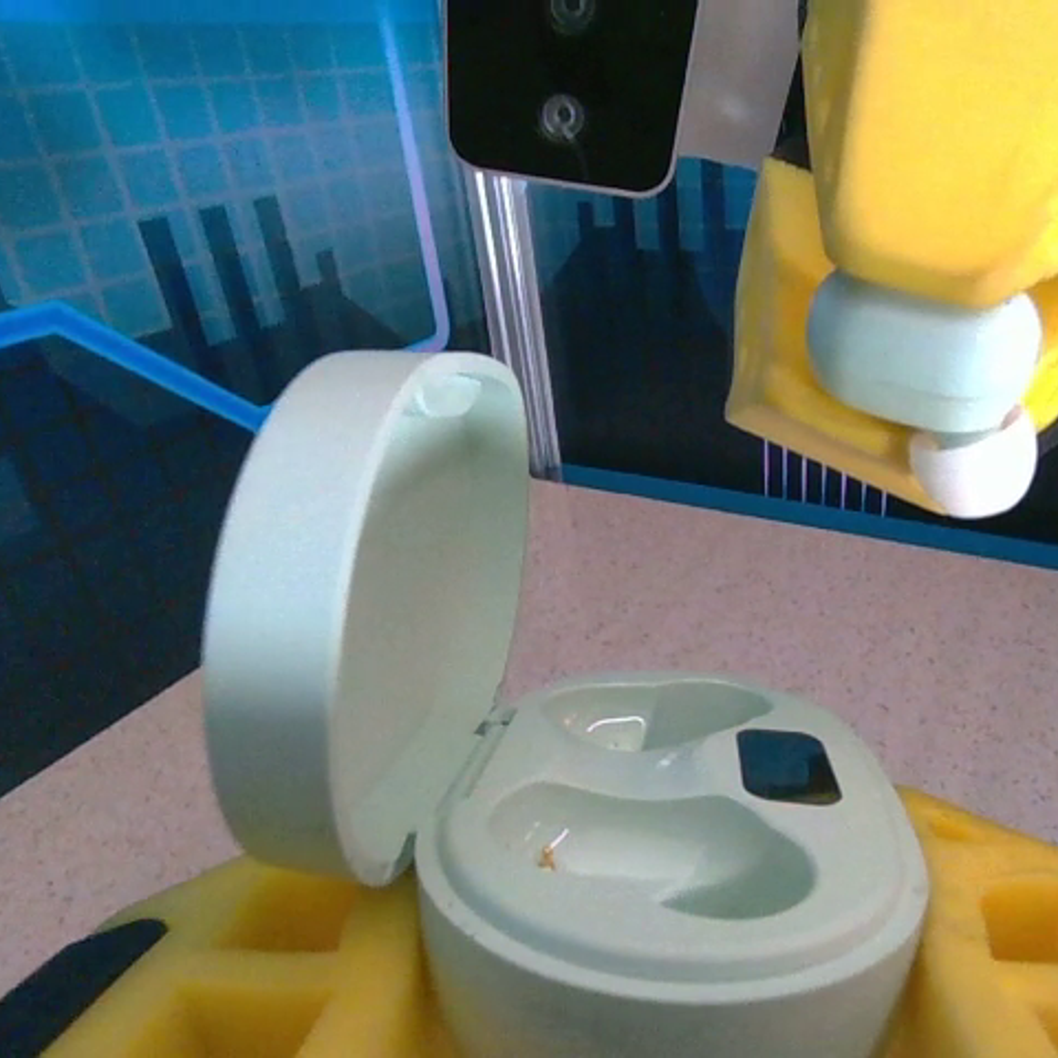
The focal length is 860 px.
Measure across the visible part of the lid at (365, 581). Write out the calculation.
Physical span ≈ 3.4 cm
Edge pixels: (308, 868), (411, 354)
Span in pixels = √((411 − 308)² + (868 − 354)²) = 524 px
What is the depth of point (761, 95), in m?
0.16
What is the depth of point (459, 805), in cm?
6.5
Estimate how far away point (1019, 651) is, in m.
0.56
